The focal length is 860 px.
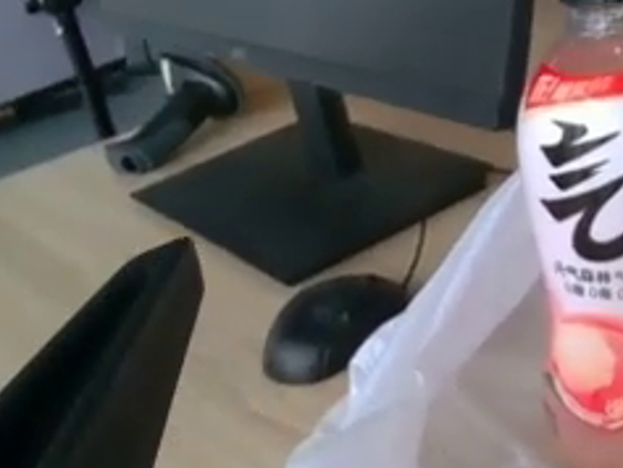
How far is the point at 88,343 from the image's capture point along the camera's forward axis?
102mm

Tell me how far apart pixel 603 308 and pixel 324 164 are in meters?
0.387

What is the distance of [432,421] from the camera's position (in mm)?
365

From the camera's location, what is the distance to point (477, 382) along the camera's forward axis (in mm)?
377

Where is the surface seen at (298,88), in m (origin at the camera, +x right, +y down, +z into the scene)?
(-0.007, -0.105, 0.648)

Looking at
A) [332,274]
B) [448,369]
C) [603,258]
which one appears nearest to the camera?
[603,258]

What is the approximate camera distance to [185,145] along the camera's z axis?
2.713 ft

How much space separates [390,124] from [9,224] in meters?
0.319

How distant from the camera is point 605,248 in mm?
282

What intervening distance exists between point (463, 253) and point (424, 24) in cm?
15.5

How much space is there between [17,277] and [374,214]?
0.258 metres

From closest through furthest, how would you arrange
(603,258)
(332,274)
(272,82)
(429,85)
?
(603,258), (429,85), (332,274), (272,82)

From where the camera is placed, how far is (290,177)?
0.685 meters

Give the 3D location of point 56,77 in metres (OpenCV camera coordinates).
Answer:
(-0.318, -0.197, 1.203)

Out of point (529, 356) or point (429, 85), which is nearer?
point (529, 356)

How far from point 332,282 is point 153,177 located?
1.075 feet

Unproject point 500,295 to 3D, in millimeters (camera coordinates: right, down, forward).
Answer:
(83, 27, 374)

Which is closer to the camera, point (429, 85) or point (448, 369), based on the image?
point (448, 369)

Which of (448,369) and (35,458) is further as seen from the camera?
(448,369)

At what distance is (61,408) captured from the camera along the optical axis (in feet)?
0.305

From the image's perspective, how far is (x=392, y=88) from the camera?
1.611 ft

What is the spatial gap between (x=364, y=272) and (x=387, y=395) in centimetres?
21.9

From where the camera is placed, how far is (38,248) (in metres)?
0.695
